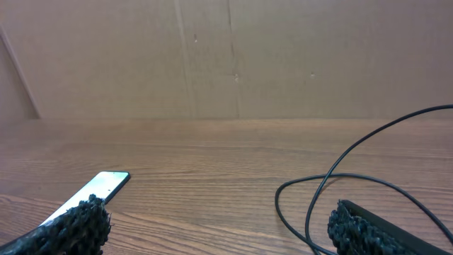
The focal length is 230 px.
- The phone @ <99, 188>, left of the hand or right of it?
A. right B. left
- B.
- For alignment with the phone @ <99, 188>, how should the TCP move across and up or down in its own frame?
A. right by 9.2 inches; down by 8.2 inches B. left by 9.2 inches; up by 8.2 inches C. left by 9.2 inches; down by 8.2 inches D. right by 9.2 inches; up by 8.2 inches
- C.
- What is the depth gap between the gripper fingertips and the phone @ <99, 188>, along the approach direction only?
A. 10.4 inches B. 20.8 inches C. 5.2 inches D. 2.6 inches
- A.
